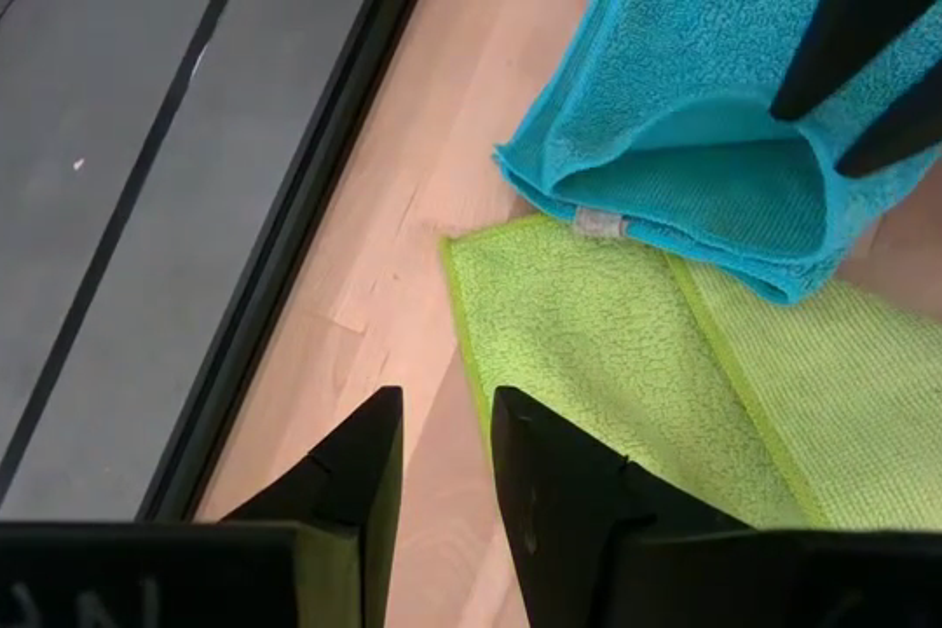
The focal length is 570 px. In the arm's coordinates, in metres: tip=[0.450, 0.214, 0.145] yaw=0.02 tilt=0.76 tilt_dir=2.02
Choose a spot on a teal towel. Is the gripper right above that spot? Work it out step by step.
Teal towel: at (651, 142)
Spot straight below the gripper: (552, 468)
Error right in the image ≈ 0.056 m
Error up in the image ≈ 0.131 m
Image right, in the arm's axes = (cos(yaw), sin(yaw)) = (cos(0.02), sin(0.02)) = (1.000, 0.020)
Image up, in the arm's axes = (-sin(yaw), cos(yaw)) = (-0.020, 1.000)
Move = error right · image right + error up · image up = 0.056 · (1.000, 0.020) + 0.131 · (-0.020, 1.000) = (0.053, 0.132) m
Target = tip + move = (0.450, 0.214) + (0.053, 0.132) = (0.503, 0.346) m
Length of the move = √(0.053² + 0.132²) = 0.142 m
Lined up (within 0.02 m)? 0.142 ≥ 0.02, so no
